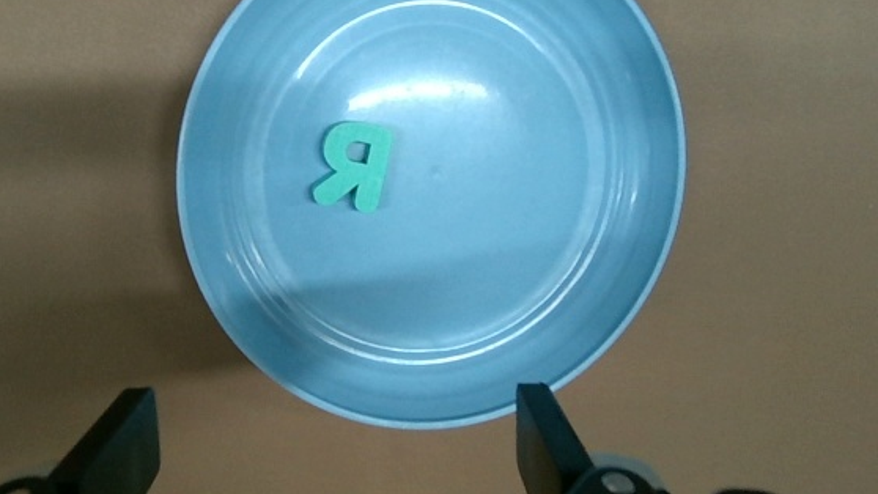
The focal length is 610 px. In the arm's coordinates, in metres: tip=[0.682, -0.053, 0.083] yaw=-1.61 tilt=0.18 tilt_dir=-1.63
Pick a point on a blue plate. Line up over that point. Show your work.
Blue plate: pixel (431, 151)
Going straight down, the gripper lands at: (313, 299)
Gap right in the image ≈ 0.049 m
Gap up in the image ≈ 0.057 m
Image right, in the arm's axes = (cos(yaw), sin(yaw)) = (cos(-1.61), sin(-1.61)) = (-0.039, -0.999)
Image up, in the arm's axes = (-sin(yaw), cos(yaw)) = (0.999, -0.039)
Move = gap right × image right + gap up × image up = 0.049 × (-0.039, -0.999) + 0.057 × (0.999, -0.039) = (0.055, -0.051) m
Target = tip + move = (0.682, -0.053) + (0.055, -0.051) = (0.737, -0.104) m
Length of the move = √(0.055² + (-0.051)²) = 0.075 m
Lined up to begin with (within 0.02 m)? 0.075 ≥ 0.02, so no
